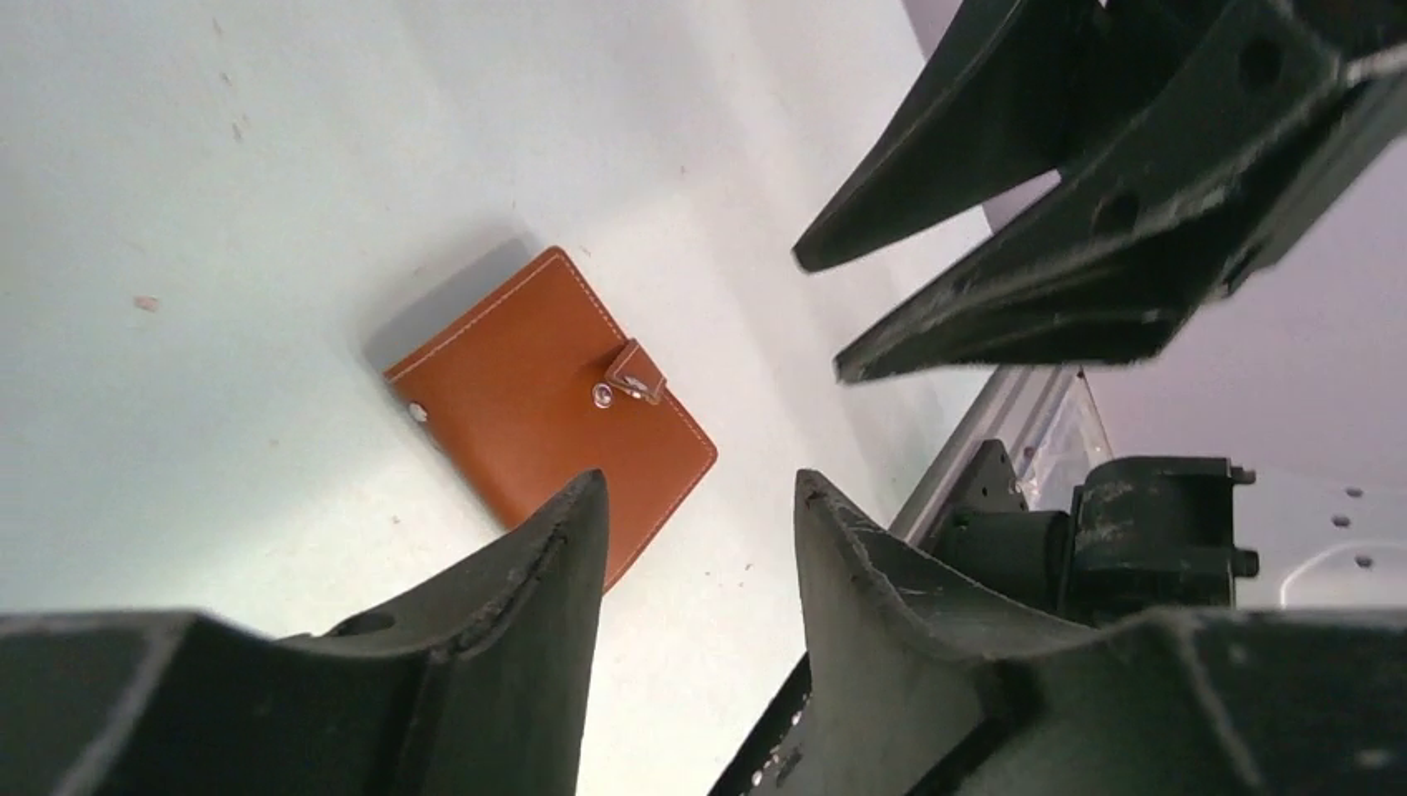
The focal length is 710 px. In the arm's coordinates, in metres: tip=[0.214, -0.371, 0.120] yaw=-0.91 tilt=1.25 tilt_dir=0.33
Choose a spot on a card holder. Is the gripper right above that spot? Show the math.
Card holder: pixel (540, 398)
Where the gripper would land: (453, 518)
Offset right in the image ≈ 0.021 m
Offset up in the image ≈ 0.040 m
Image right, in the arm's axes = (cos(yaw), sin(yaw)) = (cos(-0.91), sin(-0.91)) = (0.614, -0.790)
Image up, in the arm's axes = (-sin(yaw), cos(yaw)) = (0.790, 0.614)
Move = offset right × image right + offset up × image up = 0.021 × (0.614, -0.790) + 0.040 × (0.790, 0.614) = (0.044, 0.008) m
Target = tip + move = (0.214, -0.371) + (0.044, 0.008) = (0.258, -0.363) m
Distance to move = √(0.044² + 0.008²) = 0.045 m
Lined up (within 0.02 m)? 0.045 ≥ 0.02, so no
